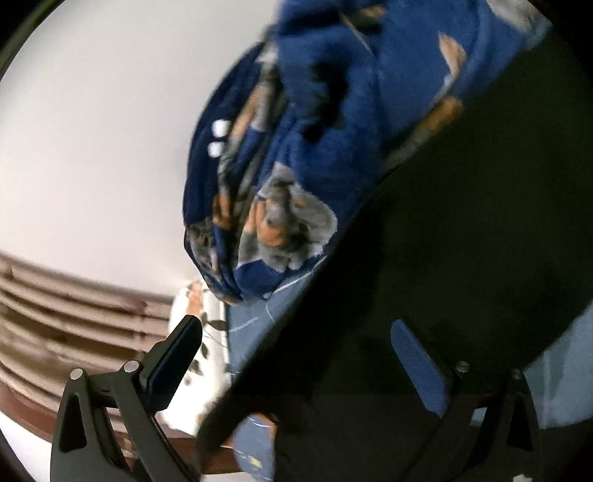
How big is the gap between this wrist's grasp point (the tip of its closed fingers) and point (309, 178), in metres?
0.10

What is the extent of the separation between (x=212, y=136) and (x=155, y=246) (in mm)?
499

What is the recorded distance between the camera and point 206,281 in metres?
0.36

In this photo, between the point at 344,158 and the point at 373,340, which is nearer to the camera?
the point at 344,158

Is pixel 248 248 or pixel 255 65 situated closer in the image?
pixel 255 65

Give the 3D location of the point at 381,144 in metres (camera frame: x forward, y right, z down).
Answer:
(0.136, 0.058, -0.074)

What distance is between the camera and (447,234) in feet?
0.48

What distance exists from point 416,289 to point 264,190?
0.17m

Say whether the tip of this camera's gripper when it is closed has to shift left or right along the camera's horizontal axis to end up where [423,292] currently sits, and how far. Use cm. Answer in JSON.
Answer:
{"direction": "right", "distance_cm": 9.9}

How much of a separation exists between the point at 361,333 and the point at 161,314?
1027mm

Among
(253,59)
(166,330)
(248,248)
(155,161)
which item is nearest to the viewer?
(253,59)

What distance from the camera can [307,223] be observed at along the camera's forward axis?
218 millimetres

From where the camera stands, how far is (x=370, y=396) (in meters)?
0.17

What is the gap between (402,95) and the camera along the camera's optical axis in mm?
108

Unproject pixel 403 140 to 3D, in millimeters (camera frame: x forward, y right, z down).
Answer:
(138, 78, -80)

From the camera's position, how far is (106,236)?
0.52 meters

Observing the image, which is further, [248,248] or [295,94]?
[248,248]

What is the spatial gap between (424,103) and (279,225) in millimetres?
168

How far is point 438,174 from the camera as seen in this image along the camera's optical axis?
0.504 ft

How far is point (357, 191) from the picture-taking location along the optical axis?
0.17m

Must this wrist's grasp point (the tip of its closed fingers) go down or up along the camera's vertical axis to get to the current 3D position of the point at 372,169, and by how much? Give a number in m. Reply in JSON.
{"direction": "up", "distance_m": 0.097}

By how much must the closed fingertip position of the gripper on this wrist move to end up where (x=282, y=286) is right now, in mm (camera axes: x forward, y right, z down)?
(200, -20, 14)

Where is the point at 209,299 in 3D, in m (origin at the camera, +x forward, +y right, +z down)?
(0.638, -0.256, 0.142)

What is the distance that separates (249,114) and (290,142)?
0.07 m

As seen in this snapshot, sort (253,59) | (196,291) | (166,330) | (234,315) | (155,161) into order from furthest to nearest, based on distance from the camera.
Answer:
(166,330), (196,291), (234,315), (155,161), (253,59)

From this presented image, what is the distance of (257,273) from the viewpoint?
303 mm

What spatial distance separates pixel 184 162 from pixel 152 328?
0.85 meters
